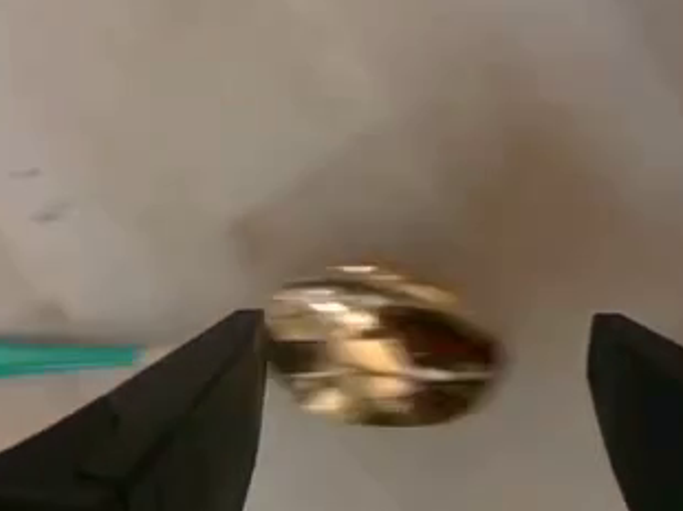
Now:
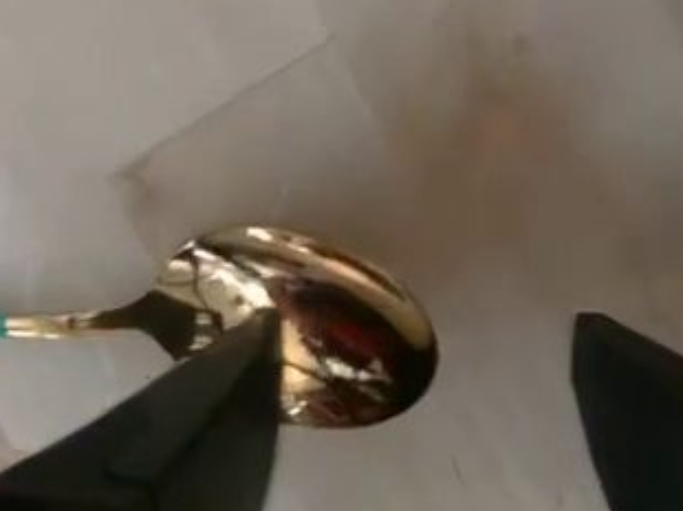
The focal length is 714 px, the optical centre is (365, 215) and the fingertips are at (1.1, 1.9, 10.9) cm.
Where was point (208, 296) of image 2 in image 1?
[310, 325]
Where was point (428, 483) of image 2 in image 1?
[499, 473]
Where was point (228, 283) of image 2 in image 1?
[327, 313]
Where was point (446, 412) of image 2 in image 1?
[514, 408]
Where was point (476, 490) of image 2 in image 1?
[543, 476]
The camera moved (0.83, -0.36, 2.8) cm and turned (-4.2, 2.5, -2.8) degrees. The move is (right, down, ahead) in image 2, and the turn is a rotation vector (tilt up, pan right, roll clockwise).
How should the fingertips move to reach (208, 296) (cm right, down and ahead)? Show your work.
Same point in image 1: (310, 325)
Lens distortion: small
With the camera's turn undone = (310, 325) rotated by (4.2, -2.5, 2.8) degrees = (275, 269)
Shift in x = 275 - 208 = 67 px
Pixels from centre = 275 - 365 = -90 px
Depth = (focal length * move right - pixels from centre * move ahead) / shift = (714 * 0.83 - (-90) * 2.8) / 67 = (592.62 - (-252)) / 67 = 844.62 / 67 = 12.6 cm
Right of the camera = (x - centre x) * depth / focal length = (208 - 365) * 12.6 / 714 = -2.8 cm
Down from the camera = (y - centre y) * depth / focal length = (296 - 215) * 12.6 / 714 = 1.4 cm
Offset = (right, down, depth) - fingertips = (-2.8, 1.4, 12.6) - (1.1, 1.9, 10.9) = (-3.9, -0.5, 1.7) cm
Between the fingers? no
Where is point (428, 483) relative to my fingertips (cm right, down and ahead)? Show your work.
Same point in image 1: (499, 473)
Lens distortion: small
With the camera's turn undone = (499, 473) rotated by (4.2, -2.5, 2.8) degrees = (453, 419)
Shift in y = 419 - 483 = -64 px
Pixels from centre = 419 - 215 = 204 px
Depth = (focal length * move down - pixels from centre * move ahead) / shift = (714 * (-0.36) - 204 * 2.8) / (-64) = (-257.04 - 571.2) / (-64) = -828.24 / (-64) = 12.9 cm
Right of the camera = (x - centre x) * depth / focal length = (428 - 365) * 12.9 / 714 = 1.1 cm
Down from the camera = (y - centre y) * depth / focal length = (483 - 215) * 12.9 / 714 = 4.8 cm
Offset = (right, down, depth) - fingertips = (1.1, 4.8, 12.9) - (1.1, 1.9, 10.9) = (0.0, 2.9, 2.0) cm
Between the fingers? no
